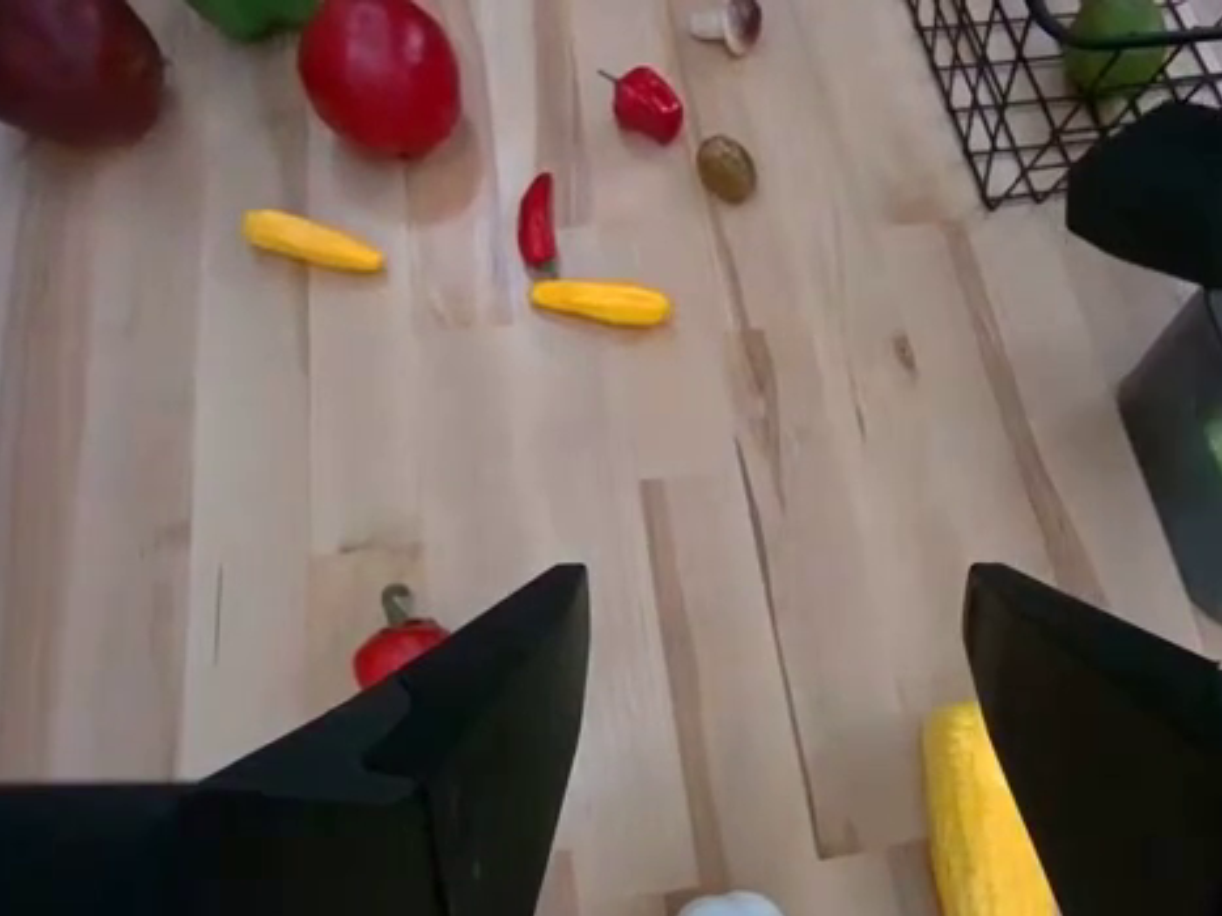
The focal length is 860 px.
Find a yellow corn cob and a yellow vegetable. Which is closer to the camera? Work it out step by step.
Yellow corn cob: at (987, 867), depth ≈ 28.4 cm
Yellow vegetable: at (283, 234), depth ≈ 36.8 cm
Compare the depths: 28.4 < 36.8
Answer: yellow corn cob
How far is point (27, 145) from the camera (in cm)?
39.1
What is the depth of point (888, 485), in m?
0.364
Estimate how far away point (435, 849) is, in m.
0.061
